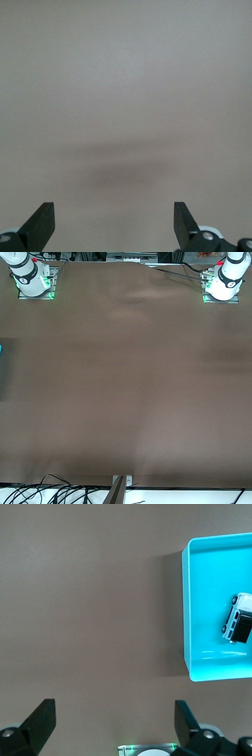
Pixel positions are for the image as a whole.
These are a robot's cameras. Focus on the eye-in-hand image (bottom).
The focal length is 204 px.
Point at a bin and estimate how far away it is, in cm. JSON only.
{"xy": [187, 609], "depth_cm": 46.1}
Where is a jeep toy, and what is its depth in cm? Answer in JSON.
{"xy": [240, 625], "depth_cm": 49.6}
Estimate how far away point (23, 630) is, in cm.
56.6
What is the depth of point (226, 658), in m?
0.572
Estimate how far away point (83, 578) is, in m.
0.526
